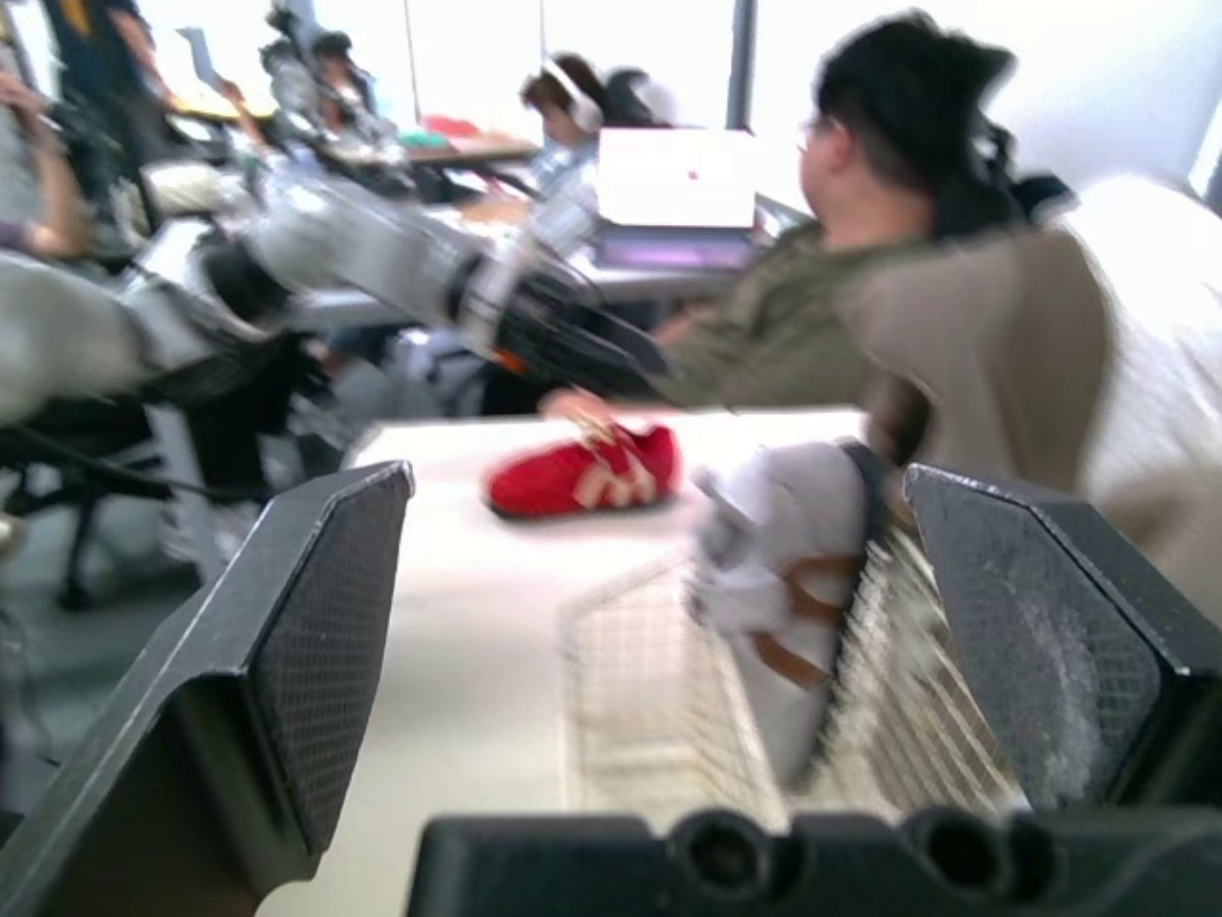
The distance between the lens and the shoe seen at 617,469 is 59.1 centimetres.
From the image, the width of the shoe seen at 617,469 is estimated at 6.0 centimetres.
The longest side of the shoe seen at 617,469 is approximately 15.8 centimetres.
